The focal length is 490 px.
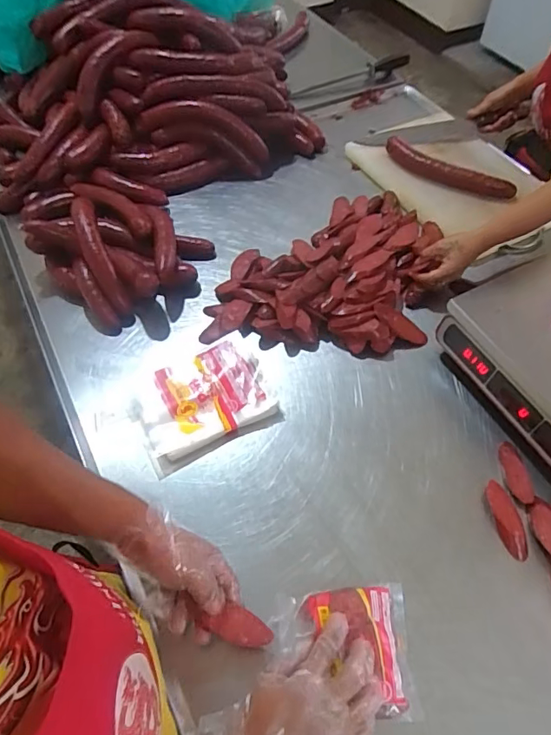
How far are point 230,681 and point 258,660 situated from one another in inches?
1.68

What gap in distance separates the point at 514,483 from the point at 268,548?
1.198 feet

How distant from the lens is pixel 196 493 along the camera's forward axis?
701mm

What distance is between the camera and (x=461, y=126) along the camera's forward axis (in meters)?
1.169

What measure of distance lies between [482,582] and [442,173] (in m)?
0.836

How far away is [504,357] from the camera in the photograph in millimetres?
743

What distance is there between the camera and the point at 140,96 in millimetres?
1066

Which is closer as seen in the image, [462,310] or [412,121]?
[462,310]

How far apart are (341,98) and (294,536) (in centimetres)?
114.7

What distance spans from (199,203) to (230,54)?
32.4 cm

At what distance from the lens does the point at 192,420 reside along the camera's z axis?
0.747 m

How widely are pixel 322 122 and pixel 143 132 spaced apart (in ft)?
1.502

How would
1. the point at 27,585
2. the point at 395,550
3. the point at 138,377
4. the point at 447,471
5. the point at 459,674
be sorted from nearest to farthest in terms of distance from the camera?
the point at 27,585 < the point at 459,674 < the point at 395,550 < the point at 447,471 < the point at 138,377

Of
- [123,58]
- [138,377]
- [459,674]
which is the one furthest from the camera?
[123,58]

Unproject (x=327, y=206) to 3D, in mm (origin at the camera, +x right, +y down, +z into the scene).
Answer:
(112, -340, 1081)

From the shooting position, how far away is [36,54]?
1.182 metres

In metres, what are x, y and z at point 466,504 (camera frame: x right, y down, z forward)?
(0.271, 0.196, 0.687)

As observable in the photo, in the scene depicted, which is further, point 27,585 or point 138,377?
point 138,377

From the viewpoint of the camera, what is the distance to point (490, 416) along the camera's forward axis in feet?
2.536

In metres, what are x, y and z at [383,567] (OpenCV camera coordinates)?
(0.143, 0.266, 0.635)

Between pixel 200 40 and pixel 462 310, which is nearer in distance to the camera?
pixel 462 310

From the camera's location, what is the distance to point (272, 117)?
3.738 feet

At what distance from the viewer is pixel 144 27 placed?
1.094 metres
